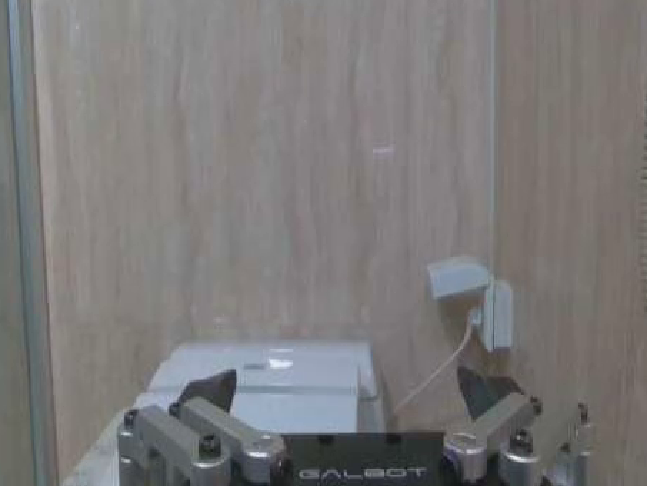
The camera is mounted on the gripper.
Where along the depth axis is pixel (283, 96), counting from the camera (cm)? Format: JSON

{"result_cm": 103.7}

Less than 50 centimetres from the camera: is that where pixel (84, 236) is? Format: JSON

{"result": false}

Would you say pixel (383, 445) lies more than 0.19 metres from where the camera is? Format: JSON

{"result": false}

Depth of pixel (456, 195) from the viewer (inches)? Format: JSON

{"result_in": 40.1}

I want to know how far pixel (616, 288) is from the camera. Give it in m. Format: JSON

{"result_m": 0.513}

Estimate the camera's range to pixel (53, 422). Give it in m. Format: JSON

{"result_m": 1.143}

